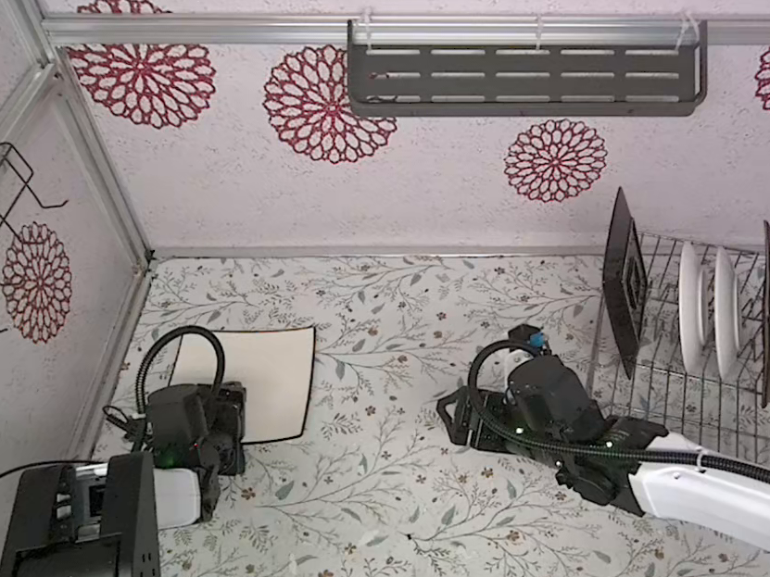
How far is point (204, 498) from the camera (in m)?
0.734
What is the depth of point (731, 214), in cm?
124.2
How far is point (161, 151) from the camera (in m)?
1.111
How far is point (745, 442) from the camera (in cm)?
99.0
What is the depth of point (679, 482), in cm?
57.1
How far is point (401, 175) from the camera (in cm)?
115.8
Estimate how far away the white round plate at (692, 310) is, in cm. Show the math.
Edges: (692, 248), (692, 372)
Actual span ≈ 17.9 cm
Span in the image = 372 - 248 = 124 px
Focal length ≈ 690 px
Depth = focal length * actual span / span in the image = 690 * 17.9 / 124 = 99.6 cm
